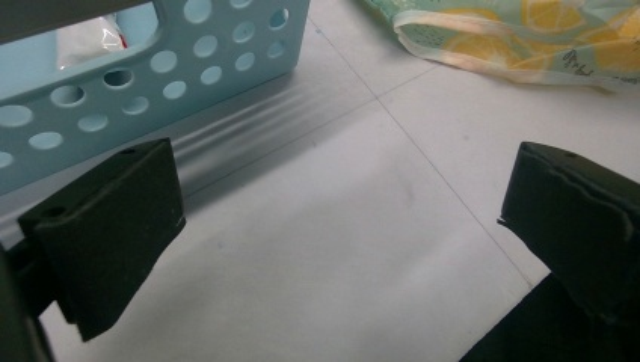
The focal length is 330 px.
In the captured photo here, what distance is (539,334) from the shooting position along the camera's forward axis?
4.23 inches

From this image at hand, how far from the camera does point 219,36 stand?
0.115 meters

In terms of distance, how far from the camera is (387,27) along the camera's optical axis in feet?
0.602

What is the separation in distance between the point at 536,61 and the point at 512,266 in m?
0.123

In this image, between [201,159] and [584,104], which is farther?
[584,104]

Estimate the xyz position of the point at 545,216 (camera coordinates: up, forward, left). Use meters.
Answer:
(-0.008, 0.074, -0.052)

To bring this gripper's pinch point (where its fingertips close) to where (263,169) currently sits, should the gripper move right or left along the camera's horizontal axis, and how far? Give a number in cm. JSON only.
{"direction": "left", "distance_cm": 2.9}

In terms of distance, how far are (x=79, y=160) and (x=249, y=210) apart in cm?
6.9

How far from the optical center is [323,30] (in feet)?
0.574

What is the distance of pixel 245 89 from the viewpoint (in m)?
0.152

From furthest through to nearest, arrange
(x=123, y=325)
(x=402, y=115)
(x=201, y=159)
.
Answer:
(x=402, y=115)
(x=201, y=159)
(x=123, y=325)

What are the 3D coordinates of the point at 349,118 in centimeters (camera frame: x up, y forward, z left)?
(3.0, 15.5, -1.4)

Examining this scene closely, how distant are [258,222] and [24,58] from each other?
0.415 ft

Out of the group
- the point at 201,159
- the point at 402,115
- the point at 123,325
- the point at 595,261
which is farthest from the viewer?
the point at 402,115

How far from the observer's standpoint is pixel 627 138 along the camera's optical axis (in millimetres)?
174

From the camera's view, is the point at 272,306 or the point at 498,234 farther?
the point at 498,234

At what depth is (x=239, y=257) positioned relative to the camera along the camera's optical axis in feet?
0.406

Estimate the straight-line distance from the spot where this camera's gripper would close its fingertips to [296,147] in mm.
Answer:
42

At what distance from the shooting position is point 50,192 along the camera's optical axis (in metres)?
0.122

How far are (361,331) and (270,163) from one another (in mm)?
75

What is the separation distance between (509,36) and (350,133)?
0.120m

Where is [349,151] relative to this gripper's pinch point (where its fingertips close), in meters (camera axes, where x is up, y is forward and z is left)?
(0.009, 0.041, -0.009)

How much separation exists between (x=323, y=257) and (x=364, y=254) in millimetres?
16

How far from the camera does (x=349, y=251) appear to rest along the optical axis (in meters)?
0.131

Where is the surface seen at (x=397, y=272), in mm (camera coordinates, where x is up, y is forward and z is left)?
(-36, 130, -31)

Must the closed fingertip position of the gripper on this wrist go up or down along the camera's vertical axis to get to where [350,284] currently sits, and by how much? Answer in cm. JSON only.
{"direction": "down", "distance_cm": 4.4}
